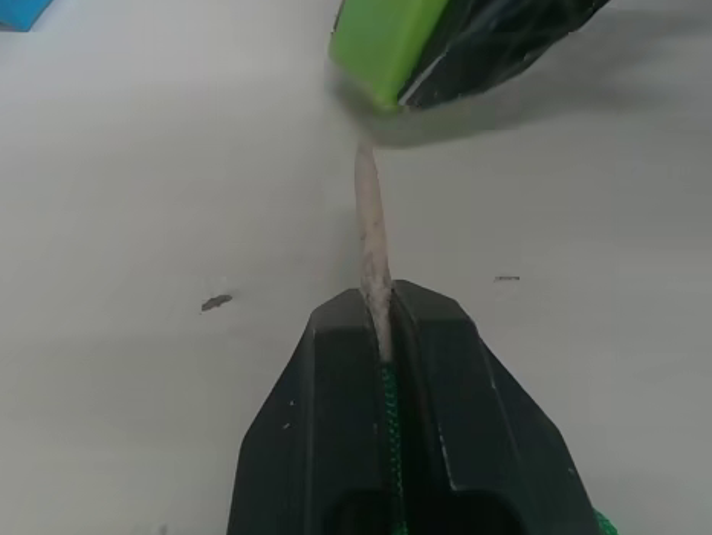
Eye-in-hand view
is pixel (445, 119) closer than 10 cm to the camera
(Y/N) N.
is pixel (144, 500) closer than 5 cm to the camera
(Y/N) N.
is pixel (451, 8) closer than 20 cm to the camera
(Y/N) Y.
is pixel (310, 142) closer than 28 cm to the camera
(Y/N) Y.
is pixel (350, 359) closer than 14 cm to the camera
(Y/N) Y.
